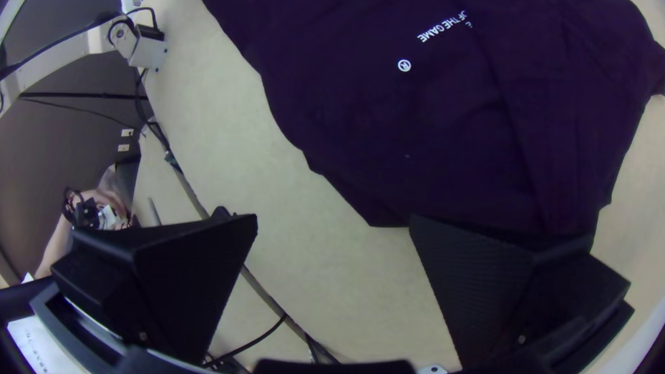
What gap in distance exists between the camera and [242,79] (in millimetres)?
240

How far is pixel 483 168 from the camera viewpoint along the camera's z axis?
145 millimetres

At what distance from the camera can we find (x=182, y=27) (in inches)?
10.81

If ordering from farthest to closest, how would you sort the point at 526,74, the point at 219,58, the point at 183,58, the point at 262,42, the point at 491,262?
the point at 183,58 → the point at 219,58 → the point at 262,42 → the point at 526,74 → the point at 491,262

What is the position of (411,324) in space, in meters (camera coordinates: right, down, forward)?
(0.079, 0.143, 0.215)

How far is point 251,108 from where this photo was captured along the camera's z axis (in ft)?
0.79

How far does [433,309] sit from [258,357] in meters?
0.32

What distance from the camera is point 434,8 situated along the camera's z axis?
142 mm

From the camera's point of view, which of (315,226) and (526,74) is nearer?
(526,74)

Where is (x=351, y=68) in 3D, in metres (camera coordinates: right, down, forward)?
(0.014, -0.085, 0.162)

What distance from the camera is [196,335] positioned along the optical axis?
62 millimetres

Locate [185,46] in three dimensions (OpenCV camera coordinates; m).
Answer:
(-0.223, -0.202, 0.275)

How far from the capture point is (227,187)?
0.28 m

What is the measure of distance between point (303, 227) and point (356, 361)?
0.19m

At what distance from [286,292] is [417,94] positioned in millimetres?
248

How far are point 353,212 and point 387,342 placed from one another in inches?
6.29

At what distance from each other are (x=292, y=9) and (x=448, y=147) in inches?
7.36

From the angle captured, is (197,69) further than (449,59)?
Yes

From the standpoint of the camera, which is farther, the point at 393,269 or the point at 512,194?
the point at 393,269

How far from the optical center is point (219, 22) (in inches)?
9.15

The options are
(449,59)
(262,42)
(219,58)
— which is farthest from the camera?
(219,58)

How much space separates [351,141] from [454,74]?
0.292 feet

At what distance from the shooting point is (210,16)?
247 mm
